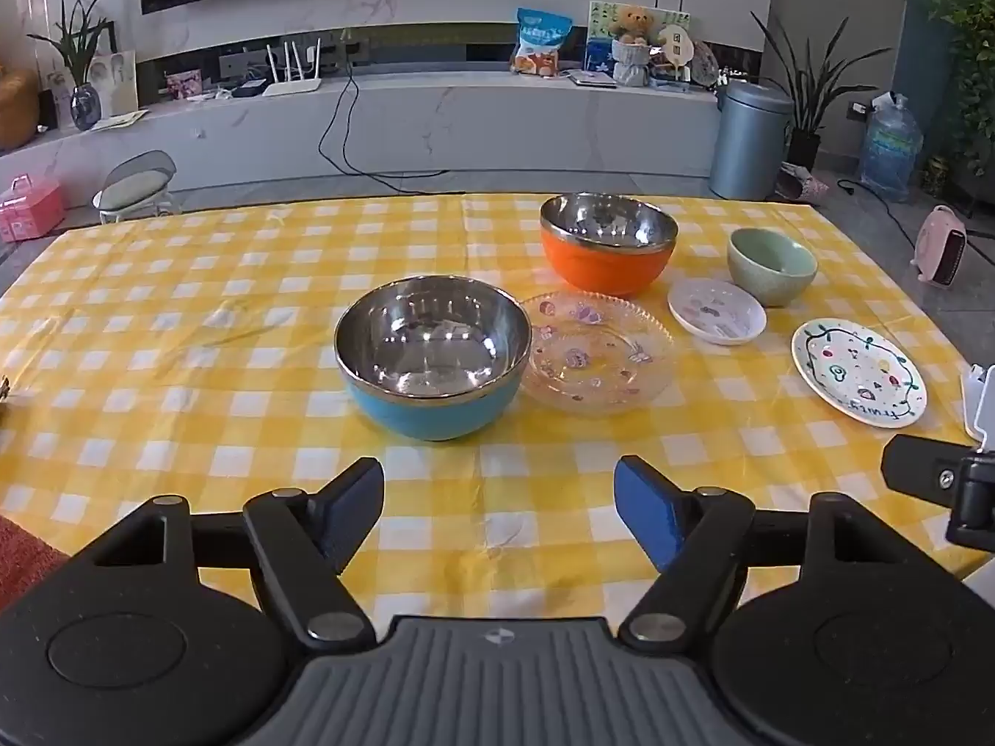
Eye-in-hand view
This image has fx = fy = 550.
Q: width check, the orange bowl near (579, 249) vs 5.5 cm: is it wider
Yes or no?
A: yes
Q: Depth of the small white dish near (717, 312) from the viewer? (in cm)
A: 46.6 cm
Q: At what distance from the camera does the green bowl near (775, 275) appear? (in cm)
A: 43.9 cm
